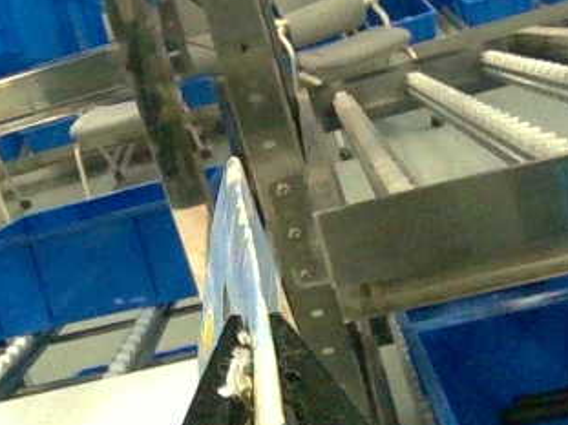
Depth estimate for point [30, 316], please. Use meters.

1.216

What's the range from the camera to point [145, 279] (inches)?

47.2

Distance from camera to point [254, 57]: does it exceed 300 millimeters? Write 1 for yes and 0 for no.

1

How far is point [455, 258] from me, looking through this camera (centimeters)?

61.4

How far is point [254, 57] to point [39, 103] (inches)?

7.9

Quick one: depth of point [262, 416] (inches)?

3.2

